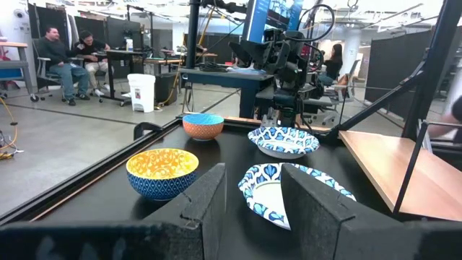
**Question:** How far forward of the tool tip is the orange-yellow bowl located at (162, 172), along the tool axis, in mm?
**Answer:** 298 millimeters

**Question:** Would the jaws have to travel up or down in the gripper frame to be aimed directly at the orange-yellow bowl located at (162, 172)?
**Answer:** down

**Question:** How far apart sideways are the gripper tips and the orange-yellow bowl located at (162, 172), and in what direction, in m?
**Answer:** 0.146 meters to the left

